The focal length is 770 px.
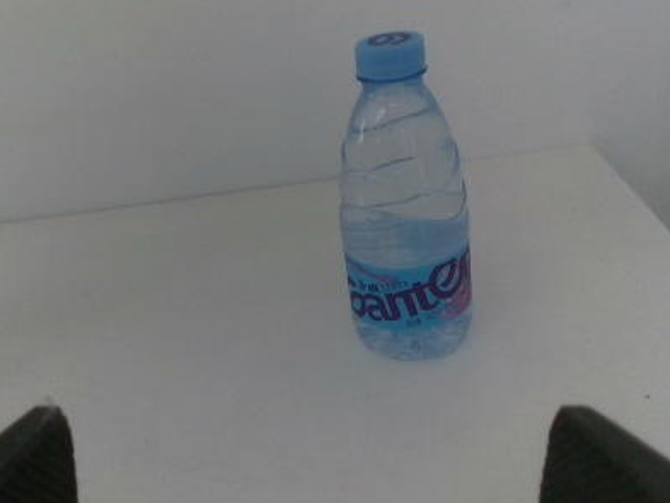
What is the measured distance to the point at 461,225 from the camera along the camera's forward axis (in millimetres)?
393

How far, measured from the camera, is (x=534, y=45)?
59.4 cm

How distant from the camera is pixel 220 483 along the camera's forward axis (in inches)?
13.74

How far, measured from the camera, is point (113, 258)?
559 mm

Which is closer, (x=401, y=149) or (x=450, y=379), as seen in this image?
(x=401, y=149)

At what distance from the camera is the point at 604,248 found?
50.0 cm

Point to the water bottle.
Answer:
[408,208]

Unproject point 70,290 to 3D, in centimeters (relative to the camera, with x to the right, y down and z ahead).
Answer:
(-18.4, 2.7, 52.2)

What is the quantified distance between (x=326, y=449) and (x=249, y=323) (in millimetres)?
121

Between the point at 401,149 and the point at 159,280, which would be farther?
the point at 159,280

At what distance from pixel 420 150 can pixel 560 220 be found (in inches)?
8.05

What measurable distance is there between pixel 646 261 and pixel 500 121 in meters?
0.186

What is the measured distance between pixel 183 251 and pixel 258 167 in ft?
0.370

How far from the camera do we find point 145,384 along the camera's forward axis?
1.373 ft

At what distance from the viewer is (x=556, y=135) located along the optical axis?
24.86 inches

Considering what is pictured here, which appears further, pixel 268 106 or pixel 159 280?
pixel 268 106

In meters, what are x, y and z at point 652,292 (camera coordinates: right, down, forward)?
(0.176, 0.023, 0.453)

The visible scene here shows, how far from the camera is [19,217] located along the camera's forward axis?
639 millimetres
